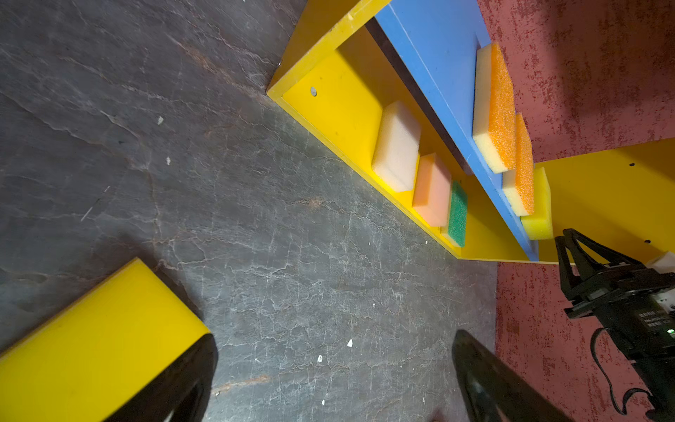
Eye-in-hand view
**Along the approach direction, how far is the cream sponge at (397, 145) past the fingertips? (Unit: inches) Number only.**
10.8

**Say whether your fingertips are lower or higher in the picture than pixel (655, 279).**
Lower.

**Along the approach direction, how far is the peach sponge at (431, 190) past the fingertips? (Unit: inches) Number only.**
11.8

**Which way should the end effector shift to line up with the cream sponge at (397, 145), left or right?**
right

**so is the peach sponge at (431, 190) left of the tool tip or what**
No.

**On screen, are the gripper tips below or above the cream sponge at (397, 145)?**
Below.

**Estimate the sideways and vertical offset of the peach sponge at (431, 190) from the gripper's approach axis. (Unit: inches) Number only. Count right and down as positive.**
6.4, 2.5

